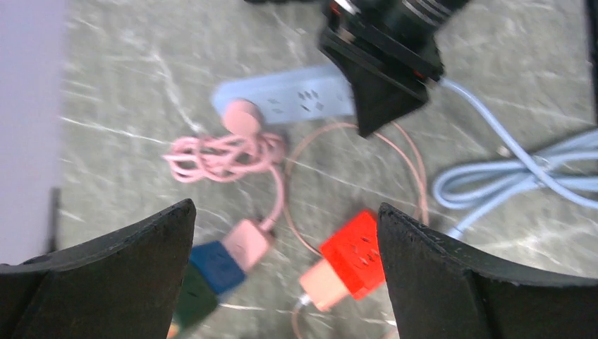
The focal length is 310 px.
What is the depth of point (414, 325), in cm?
9.9
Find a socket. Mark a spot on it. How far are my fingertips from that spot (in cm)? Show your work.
Where the fingertips would meet: pixel (285, 207), depth ≈ 14.9 cm
Socket: pixel (302, 94), depth ≈ 27.4 cm
Forward = object depth - fingertip depth = 27.4 - 14.9 = 12.5 cm
Right of the fingertips ≈ 1.0 cm
Down from the fingertips ≈ -8.6 cm
Straight-line distance = sqrt(forward^2 + right^2 + down^2) = sqrt(12.5^2 + 1.0^2 + (-8.6)^2) = 15.2 cm
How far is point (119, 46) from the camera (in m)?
0.477
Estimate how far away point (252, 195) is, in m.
0.381
